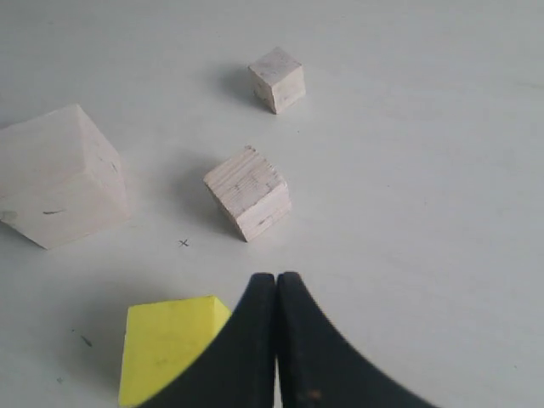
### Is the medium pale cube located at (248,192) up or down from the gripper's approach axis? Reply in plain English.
In the gripper's own frame, pointing straight at the medium pale cube located at (248,192) requires the gripper to move down.

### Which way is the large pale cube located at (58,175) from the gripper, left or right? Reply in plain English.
The large pale cube located at (58,175) is positioned to the gripper's left.

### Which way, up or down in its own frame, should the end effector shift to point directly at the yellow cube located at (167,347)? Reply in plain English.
To aim directly at the yellow cube located at (167,347), the end effector must shift, in its own frame, down.

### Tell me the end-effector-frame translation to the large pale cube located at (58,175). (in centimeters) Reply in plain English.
In the end effector's own frame, reaching the large pale cube located at (58,175) takes a move of 16.3 cm left, 3.1 cm down and 21.0 cm forward.

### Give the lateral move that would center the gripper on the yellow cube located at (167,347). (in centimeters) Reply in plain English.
I need to move sideways to line up with the yellow cube located at (167,347), and the move is 6.5 cm left.

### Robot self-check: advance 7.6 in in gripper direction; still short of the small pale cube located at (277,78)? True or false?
true

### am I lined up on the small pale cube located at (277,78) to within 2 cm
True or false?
false

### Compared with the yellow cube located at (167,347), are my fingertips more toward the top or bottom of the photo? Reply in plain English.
The fingertips are nearer the top of the photo than the yellow cube located at (167,347).

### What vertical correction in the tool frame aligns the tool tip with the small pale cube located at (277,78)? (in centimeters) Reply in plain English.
The up/down offset of the small pale cube located at (277,78) from the tool axis, in the end effector's frame, is 3.3 cm up.

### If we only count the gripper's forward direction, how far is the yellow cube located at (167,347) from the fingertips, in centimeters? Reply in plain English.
Counting only the direction the gripper points, the yellow cube located at (167,347) is ahead of the jaw tips by 11.4 cm.

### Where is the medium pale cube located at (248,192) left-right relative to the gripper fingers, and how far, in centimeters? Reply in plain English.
With respect to the gripper tips, the lateral displacement of the medium pale cube located at (248,192) is 1.6 cm left.

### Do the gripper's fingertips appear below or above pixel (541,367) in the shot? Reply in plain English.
The gripper's fingertips appear above pixel (541,367) in the shot.

